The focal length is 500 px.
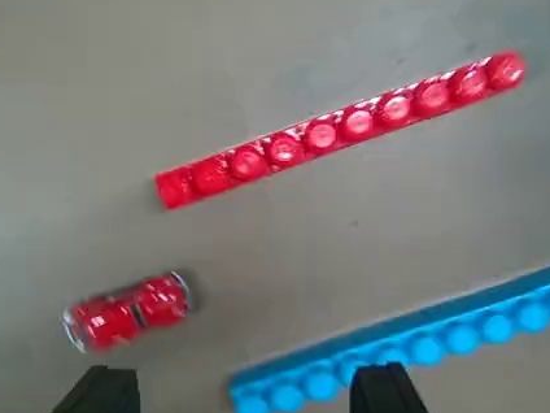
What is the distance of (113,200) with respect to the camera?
27.8cm

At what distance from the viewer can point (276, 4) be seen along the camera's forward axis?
27.0cm

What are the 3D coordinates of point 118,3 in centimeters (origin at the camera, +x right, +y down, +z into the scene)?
(-8.3, -10.8, 26.8)

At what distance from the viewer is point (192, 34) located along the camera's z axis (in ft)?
0.887

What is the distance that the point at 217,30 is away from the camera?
27.0 centimetres

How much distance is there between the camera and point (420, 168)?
0.280 meters

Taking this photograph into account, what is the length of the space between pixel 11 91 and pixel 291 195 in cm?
16.2

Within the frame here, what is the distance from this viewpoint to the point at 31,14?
10.53 inches

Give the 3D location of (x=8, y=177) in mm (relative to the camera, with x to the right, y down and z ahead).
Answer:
(-147, -16, 276)

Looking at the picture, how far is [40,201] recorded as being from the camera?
0.911ft

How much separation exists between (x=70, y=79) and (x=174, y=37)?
0.199 feet

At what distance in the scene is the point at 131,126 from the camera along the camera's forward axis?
275mm

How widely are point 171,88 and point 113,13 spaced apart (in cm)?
4.9

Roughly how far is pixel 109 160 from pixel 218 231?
0.071 meters

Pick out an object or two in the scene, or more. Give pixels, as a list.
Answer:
- car (130, 311)
